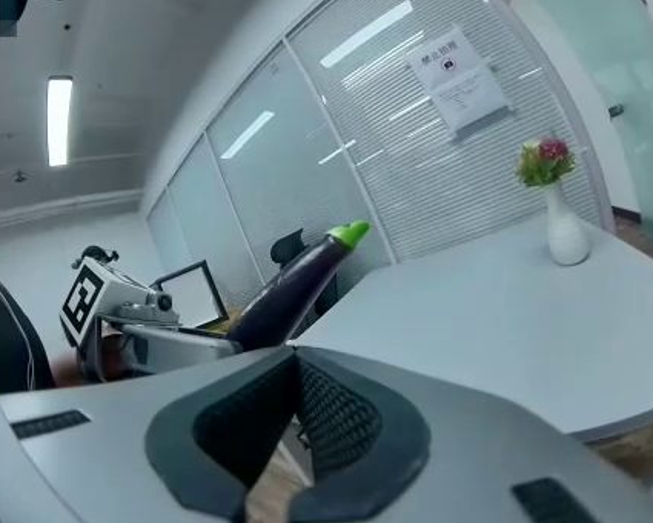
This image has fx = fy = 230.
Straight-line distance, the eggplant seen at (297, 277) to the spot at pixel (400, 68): 132.2 cm.
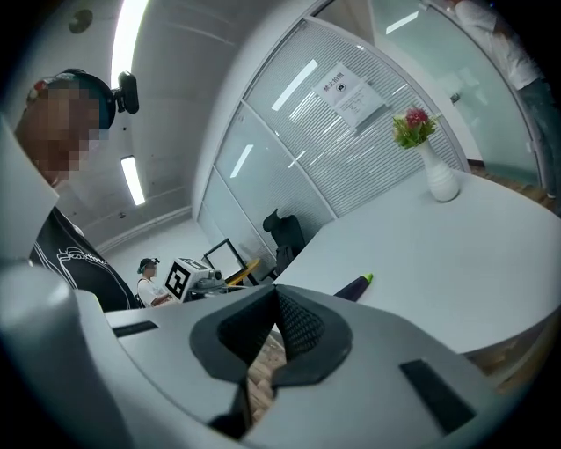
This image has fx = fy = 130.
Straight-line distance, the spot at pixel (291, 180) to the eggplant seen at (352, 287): 115.0 cm.
